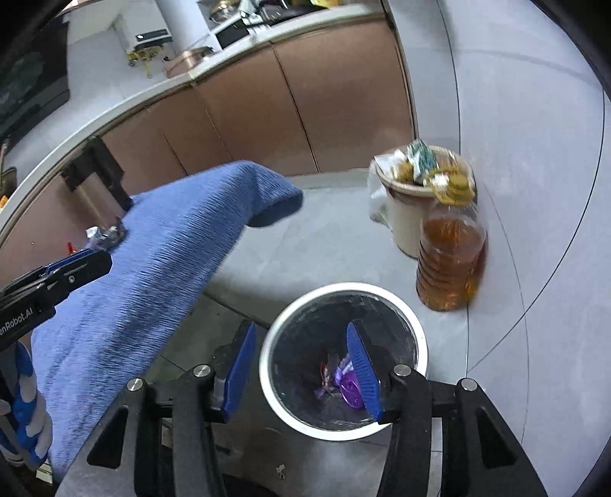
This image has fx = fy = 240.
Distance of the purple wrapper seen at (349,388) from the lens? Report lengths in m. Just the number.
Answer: 0.411
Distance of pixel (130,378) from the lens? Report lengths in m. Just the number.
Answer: 0.180
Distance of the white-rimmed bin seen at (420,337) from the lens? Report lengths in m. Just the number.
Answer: 0.286
